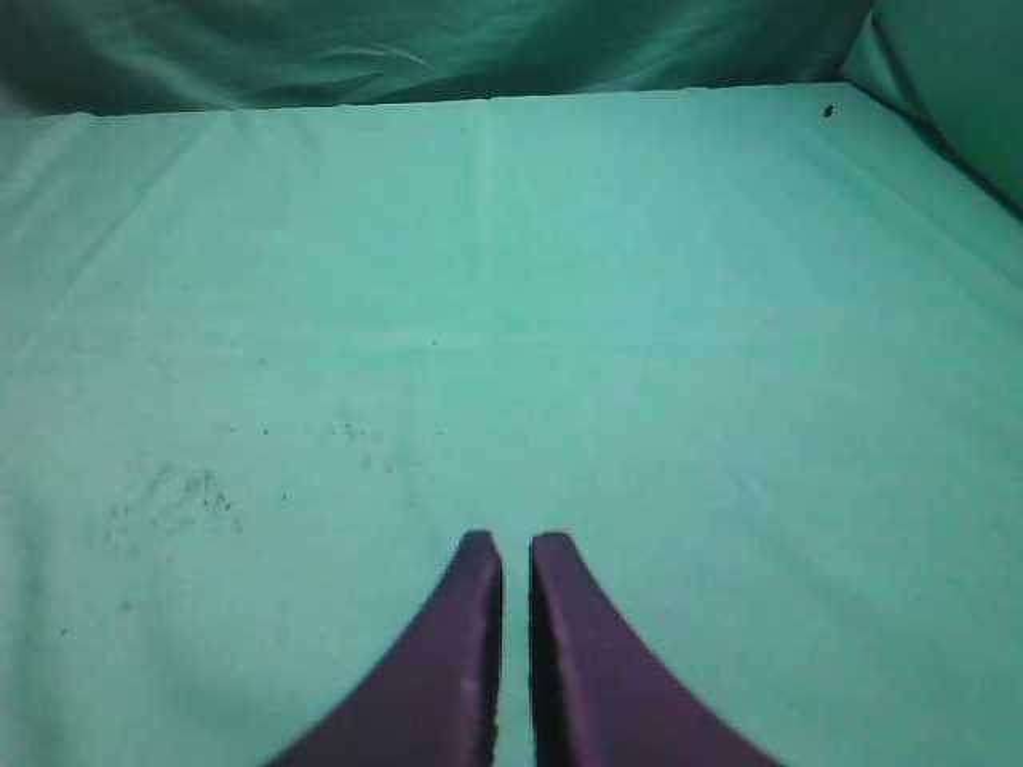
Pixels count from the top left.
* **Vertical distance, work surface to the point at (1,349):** 0.0 cm
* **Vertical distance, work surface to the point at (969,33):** 7.0 cm
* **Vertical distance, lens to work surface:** 23.1 cm
